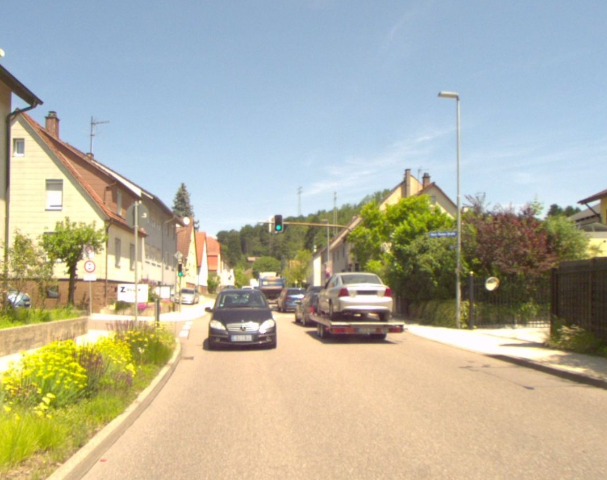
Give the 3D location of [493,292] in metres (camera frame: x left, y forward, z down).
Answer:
(-6.07, 17.66, 1.82)

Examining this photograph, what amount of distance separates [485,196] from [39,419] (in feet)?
58.4

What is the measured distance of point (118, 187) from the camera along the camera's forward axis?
92.5 ft

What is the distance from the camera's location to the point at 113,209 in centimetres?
2703

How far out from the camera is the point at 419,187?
52881mm

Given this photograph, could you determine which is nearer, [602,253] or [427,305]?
[602,253]

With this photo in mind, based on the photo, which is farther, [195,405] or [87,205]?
[87,205]

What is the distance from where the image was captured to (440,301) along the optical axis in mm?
20318

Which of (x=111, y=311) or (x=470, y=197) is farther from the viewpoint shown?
(x=111, y=311)

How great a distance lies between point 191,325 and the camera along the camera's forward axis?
22.8 m

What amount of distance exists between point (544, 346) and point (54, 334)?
12.0 meters

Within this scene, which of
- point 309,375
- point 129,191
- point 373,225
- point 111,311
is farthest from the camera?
point 373,225

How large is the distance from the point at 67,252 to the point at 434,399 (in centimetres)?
1895

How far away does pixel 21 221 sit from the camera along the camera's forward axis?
25.3m

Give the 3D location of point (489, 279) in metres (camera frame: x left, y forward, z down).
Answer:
(-6.11, 18.28, 1.41)

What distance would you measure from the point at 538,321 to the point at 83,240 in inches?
720

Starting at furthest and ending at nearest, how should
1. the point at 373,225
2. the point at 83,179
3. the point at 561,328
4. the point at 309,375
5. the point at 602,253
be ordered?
the point at 373,225
the point at 83,179
the point at 602,253
the point at 561,328
the point at 309,375

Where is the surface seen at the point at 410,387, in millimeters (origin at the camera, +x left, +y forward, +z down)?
(-1701, 8570, 2458)

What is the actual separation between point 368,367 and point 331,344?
417cm

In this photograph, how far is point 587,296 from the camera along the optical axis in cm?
1167

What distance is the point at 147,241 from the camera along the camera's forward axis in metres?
36.0

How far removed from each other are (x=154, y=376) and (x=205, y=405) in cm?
202

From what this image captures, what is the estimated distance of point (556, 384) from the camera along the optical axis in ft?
29.6
